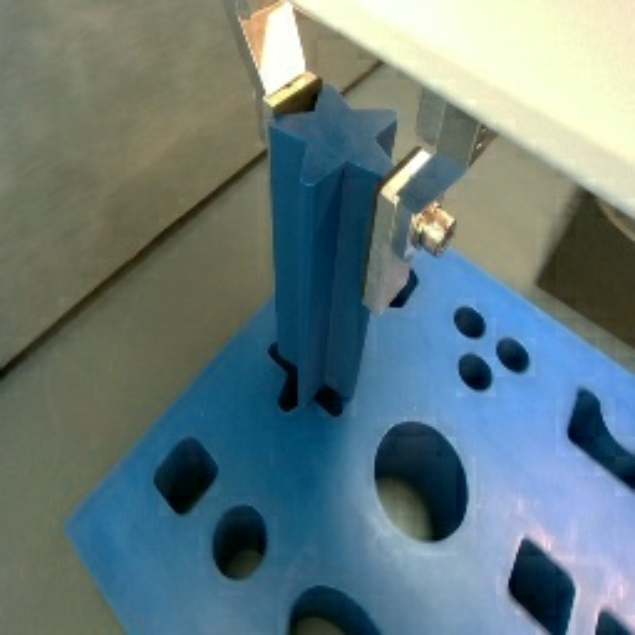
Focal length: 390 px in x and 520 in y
please estimate depth for pixel (192, 279)
(A) 0.175 m
(B) 0.296 m
(C) 0.104 m
(D) 0.062 m
=> B
Which one is farther, camera-wise: pixel (130, 383) or pixel (584, 159)?
(A) pixel (584, 159)
(B) pixel (130, 383)
=> B
From where this photo was taken, how far away is pixel (145, 246)?
(A) 0.621 m
(B) 0.303 m
=> B
I need to know if pixel (251, 204) is closer than 0.2 m to the camera.
(A) Yes
(B) No
=> B
Between pixel (251, 204) and pixel (80, 589), what's the distance?
(A) 0.241 m
(B) 0.370 m
(C) 0.569 m
(D) 0.157 m
=> A
What's the depth of pixel (80, 589) in this frame?
(A) 0.391 m
(B) 0.191 m
=> B
